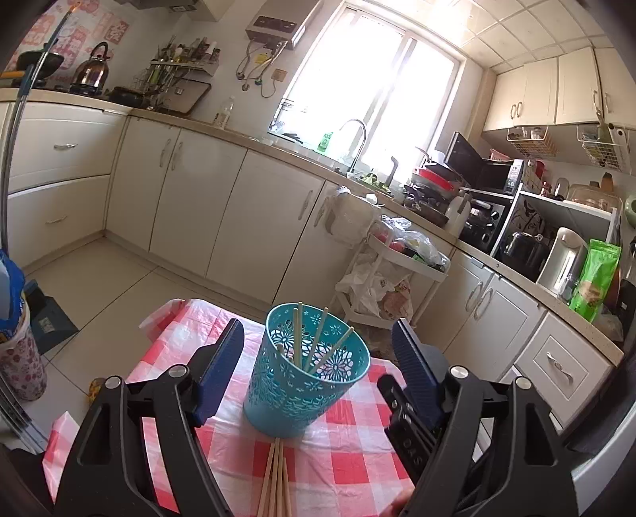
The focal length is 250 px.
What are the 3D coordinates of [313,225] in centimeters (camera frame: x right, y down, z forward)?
(-1.3, -14.7, 108.5)

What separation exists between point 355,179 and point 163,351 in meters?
1.112

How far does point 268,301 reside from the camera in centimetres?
121.2

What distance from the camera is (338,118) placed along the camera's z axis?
1.474 m

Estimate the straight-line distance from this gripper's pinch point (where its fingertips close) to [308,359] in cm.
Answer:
20.0

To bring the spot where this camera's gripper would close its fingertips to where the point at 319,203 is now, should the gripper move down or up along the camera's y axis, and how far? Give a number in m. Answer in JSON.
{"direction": "up", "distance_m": 0.278}

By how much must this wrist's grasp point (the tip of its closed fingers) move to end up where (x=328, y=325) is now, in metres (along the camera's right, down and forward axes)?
(0.017, 0.057, 0.197)

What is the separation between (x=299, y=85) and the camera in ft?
4.528

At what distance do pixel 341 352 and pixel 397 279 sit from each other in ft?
2.084

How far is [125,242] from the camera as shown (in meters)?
1.070

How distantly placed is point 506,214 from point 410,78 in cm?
123.1

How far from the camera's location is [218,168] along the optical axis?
0.981 m

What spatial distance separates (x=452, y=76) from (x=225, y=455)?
2.378 m

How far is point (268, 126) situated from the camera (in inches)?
55.00

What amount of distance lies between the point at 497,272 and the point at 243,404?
99.5 cm

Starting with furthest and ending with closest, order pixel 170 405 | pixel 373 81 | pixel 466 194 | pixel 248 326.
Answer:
1. pixel 373 81
2. pixel 466 194
3. pixel 248 326
4. pixel 170 405

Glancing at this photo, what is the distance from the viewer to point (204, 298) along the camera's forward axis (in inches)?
44.08

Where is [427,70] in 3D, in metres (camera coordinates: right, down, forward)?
(0.869, -1.473, 1.353)

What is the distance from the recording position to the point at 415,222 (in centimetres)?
108.0

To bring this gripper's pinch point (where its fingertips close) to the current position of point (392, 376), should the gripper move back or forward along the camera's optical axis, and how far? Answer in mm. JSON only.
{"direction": "forward", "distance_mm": 66}

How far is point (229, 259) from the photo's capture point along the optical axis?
1129 millimetres

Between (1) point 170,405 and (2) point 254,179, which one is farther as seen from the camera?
(2) point 254,179

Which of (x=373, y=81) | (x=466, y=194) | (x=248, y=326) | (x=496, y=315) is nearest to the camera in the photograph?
(x=248, y=326)

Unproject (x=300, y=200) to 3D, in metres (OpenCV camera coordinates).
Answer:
(-0.070, -0.255, 1.047)

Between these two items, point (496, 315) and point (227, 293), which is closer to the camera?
point (496, 315)

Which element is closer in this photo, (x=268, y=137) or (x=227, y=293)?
(x=227, y=293)

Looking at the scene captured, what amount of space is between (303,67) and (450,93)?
1.143 m
